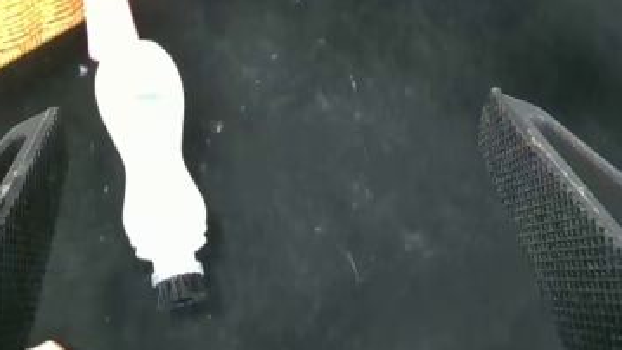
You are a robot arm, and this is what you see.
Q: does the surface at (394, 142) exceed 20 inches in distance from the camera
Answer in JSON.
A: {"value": false}
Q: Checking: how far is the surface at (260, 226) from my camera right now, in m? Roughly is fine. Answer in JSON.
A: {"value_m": 0.32}
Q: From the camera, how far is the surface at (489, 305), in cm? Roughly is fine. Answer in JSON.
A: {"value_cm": 35}
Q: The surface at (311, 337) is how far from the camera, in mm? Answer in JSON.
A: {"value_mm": 310}
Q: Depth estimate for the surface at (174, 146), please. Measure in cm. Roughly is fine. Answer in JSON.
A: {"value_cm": 30}
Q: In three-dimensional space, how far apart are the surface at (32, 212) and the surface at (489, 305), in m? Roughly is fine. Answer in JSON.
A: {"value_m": 0.30}
